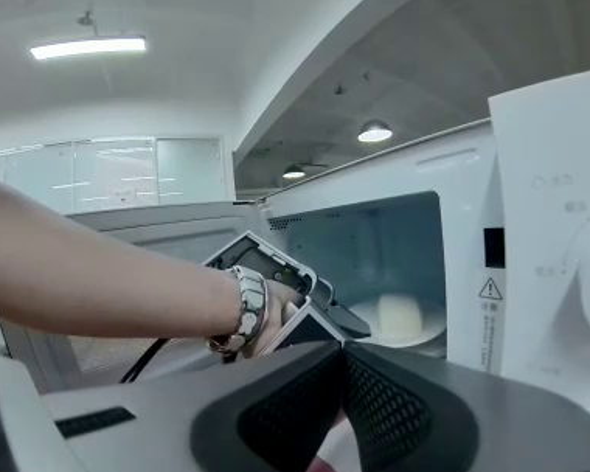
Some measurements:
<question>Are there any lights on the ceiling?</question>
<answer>Yes, there are lights on the ceiling.</answer>
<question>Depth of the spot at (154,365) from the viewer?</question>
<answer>10.5 inches.</answer>
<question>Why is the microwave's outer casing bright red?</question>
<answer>It isn't red; it's white.</answer>
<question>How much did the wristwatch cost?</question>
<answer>Can't tell from the photo.</answer>
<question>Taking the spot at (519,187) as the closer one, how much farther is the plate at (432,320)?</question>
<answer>7.9 inches.</answer>
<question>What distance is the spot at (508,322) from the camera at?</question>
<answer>2.7 inches.</answer>
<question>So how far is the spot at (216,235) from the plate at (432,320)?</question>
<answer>12.4 inches.</answer>
